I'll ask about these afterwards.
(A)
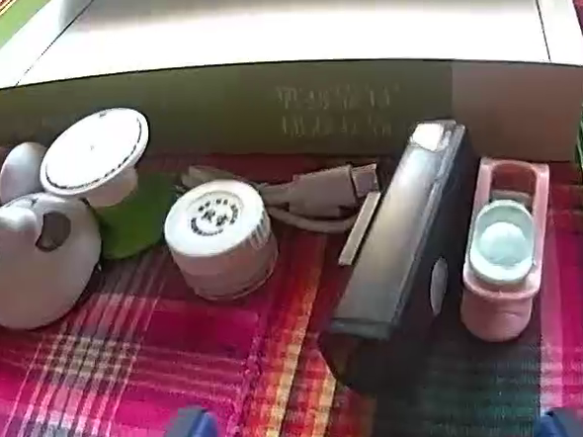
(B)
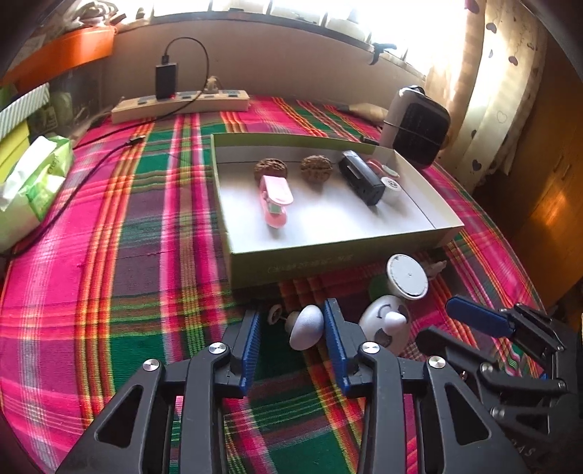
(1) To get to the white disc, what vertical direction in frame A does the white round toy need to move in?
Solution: up
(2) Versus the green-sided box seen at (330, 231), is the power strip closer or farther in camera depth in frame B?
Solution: farther
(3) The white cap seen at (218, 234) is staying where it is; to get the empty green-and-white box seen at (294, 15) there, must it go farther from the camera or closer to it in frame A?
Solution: closer
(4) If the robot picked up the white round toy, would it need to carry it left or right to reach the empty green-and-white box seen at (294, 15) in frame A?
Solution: right
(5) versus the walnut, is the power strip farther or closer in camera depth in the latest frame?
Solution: farther
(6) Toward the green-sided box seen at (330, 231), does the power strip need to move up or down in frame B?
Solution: down
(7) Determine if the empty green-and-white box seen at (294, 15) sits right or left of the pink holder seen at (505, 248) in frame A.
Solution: left
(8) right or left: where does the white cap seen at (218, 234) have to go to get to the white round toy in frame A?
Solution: left
